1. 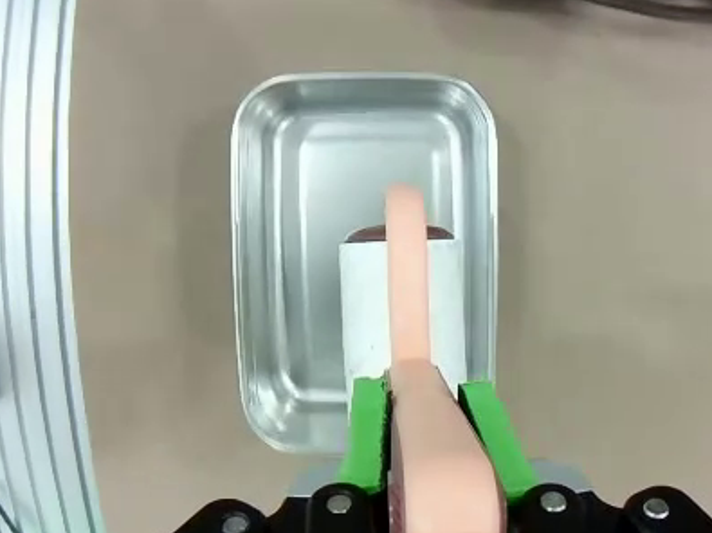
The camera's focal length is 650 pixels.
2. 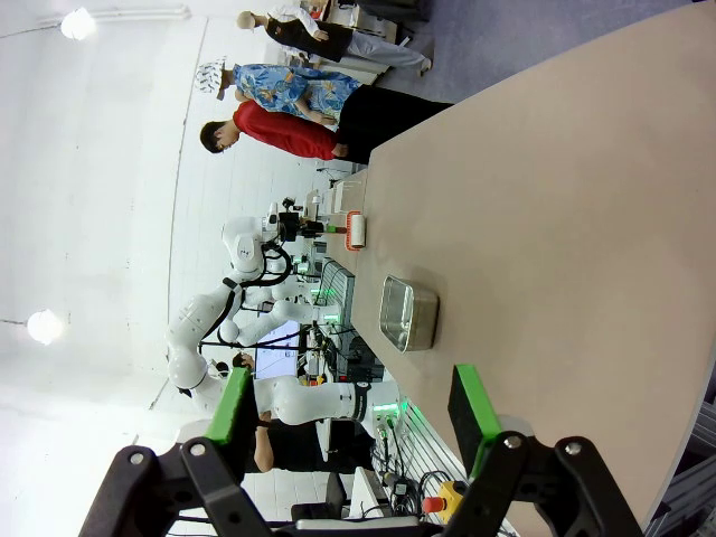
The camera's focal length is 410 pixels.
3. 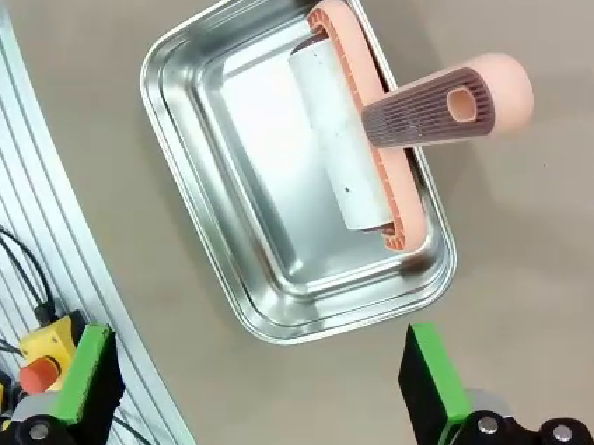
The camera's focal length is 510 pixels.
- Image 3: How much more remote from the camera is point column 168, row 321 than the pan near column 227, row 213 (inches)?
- about 2.3 in
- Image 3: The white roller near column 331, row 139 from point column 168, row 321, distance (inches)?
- about 7.5 in
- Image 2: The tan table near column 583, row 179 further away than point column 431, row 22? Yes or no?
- no
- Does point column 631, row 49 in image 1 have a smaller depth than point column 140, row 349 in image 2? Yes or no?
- yes
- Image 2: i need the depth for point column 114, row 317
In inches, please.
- about 151.8 in
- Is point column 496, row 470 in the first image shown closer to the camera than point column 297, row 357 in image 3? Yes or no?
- yes
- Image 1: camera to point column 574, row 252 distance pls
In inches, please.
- about 14.1 in
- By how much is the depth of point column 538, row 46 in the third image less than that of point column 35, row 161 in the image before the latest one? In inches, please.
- 123.4 in
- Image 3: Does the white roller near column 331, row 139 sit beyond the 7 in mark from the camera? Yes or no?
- yes
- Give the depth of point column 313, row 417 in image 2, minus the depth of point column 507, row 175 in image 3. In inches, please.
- 34.6 in
